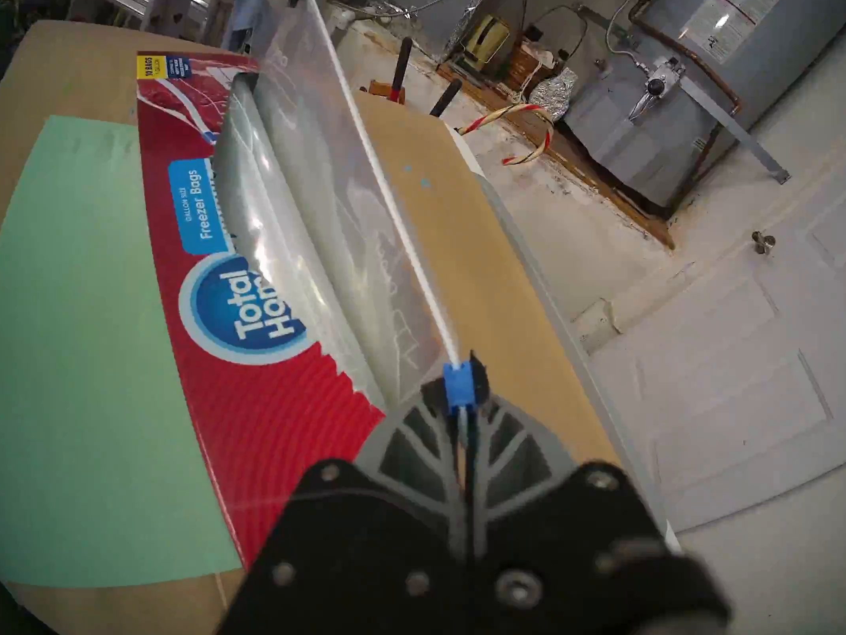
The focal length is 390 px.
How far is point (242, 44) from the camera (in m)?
0.956
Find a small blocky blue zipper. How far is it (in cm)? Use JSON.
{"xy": [460, 388], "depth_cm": 10.5}
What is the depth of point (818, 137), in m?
1.068
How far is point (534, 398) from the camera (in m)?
0.296
